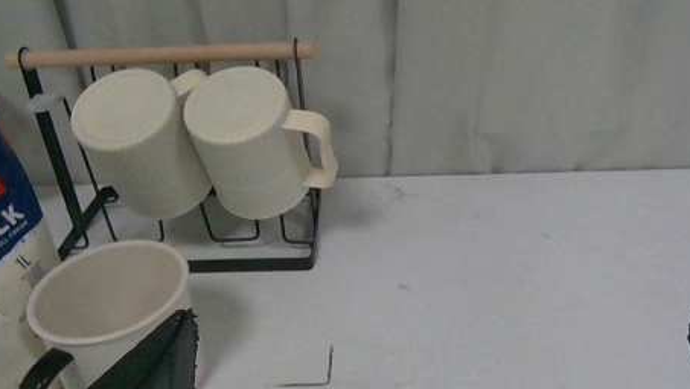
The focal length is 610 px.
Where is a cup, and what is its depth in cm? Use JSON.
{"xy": [245, 130], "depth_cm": 41.9}
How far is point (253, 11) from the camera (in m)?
0.520
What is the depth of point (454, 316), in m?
0.467
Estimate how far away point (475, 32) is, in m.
0.532
